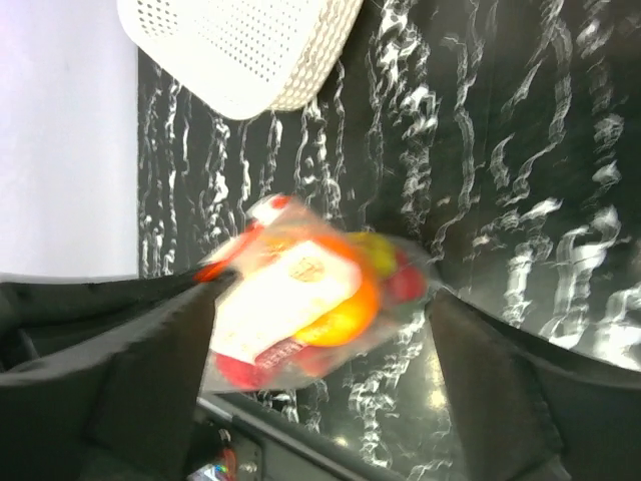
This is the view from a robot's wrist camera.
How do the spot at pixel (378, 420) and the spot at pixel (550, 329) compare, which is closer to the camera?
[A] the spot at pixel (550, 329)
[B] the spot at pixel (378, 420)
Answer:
[A] the spot at pixel (550, 329)
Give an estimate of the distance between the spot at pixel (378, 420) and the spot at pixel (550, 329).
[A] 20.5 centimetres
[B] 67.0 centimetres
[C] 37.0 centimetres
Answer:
[A] 20.5 centimetres
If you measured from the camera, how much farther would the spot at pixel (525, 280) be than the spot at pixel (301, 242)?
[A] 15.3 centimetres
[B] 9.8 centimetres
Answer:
[B] 9.8 centimetres
